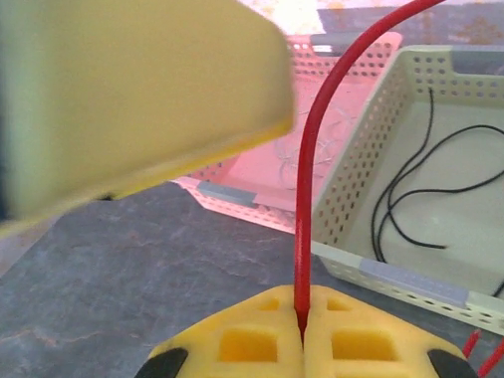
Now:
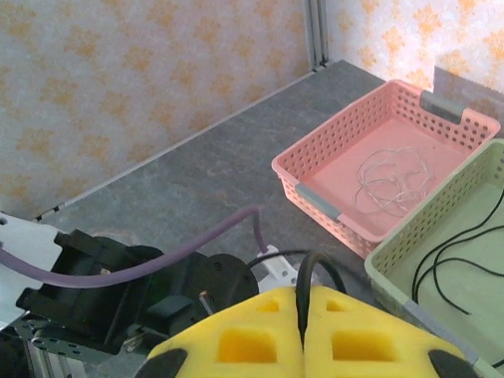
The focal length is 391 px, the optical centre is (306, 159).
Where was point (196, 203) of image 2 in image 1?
[105, 258]
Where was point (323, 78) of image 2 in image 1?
hidden
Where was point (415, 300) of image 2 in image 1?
[381, 259]
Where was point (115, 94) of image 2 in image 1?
out of view
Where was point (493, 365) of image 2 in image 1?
[493, 294]
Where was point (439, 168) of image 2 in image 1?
[360, 109]
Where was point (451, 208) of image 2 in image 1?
[385, 142]
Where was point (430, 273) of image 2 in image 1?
[387, 220]
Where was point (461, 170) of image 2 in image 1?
[375, 94]
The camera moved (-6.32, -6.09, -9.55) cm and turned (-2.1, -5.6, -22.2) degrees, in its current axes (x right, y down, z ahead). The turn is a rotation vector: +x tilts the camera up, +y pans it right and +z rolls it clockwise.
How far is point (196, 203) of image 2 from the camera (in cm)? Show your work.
Match in image 1: (105, 258)
Lens distortion: small
Corrected for the turn = (105, 258) rotated by (2.1, 5.6, 22.2) degrees = (133, 167)
Disparity in x = 133 - 196 = -63 px
Pixels from centre = 133 - 306 = -173 px
Depth = (focal length · move right - pixels from centre · move ahead) / disparity = (391 · (-6.32) - (-173) · (-9.55)) / (-63) = (-2471.12 - 1652.15) / (-63) = -4123.27 / (-63) = 65.4 cm
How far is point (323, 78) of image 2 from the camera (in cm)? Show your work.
Match in image 1: hidden, so can't triangulate
Depth by eye ≈ 87.3 cm
